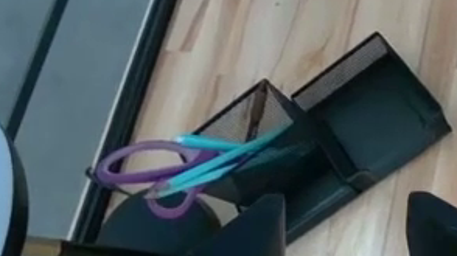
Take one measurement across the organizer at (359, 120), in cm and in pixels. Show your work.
True span: about 21.4 cm
Edge pixels: (223, 197), (409, 70)
Span in the image = sqrt((409 - 223)^2 + (197 - 70)^2) = 225 px
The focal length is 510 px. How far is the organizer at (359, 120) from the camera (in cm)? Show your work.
Depth = focal length * true span / span in the image = 510 * 21.4 / 225 = 48.5 cm
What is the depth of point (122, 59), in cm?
181.5
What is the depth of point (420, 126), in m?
0.471
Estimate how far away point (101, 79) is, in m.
1.820
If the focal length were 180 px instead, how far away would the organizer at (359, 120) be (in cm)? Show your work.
Depth = focal length * true span / span in the image = 180 * 21.4 / 225 = 17.1 cm
